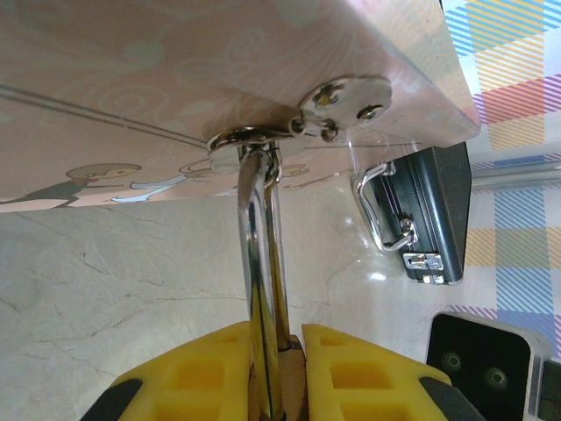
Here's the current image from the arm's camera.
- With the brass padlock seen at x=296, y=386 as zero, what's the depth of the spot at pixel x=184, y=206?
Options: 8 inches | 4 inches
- 4 inches
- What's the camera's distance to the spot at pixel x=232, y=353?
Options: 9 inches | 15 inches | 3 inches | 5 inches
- 3 inches
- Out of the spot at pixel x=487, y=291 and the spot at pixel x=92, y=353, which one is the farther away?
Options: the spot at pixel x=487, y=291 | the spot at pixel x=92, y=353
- the spot at pixel x=487, y=291
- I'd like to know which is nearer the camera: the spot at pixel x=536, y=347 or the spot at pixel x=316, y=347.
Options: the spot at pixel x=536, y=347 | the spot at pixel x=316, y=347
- the spot at pixel x=316, y=347
